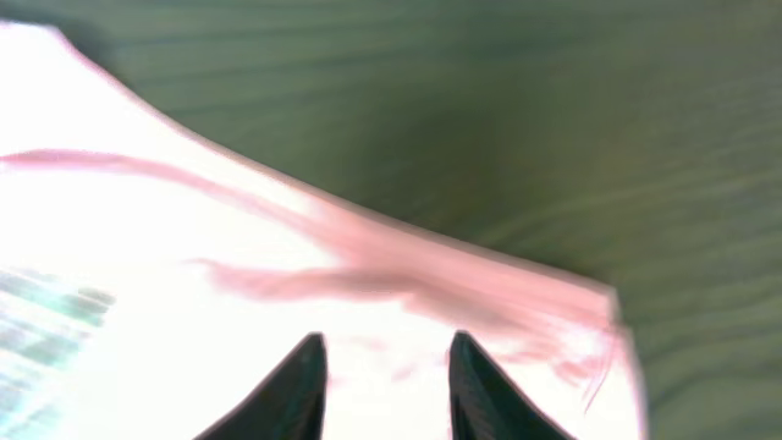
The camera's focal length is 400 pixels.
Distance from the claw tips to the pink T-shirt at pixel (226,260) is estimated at 9cm.
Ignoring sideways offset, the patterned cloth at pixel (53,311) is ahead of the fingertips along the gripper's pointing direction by 6cm.
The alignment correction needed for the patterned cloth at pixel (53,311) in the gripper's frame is 14cm to the left and 3cm down.
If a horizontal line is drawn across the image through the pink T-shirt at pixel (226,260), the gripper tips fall below it.
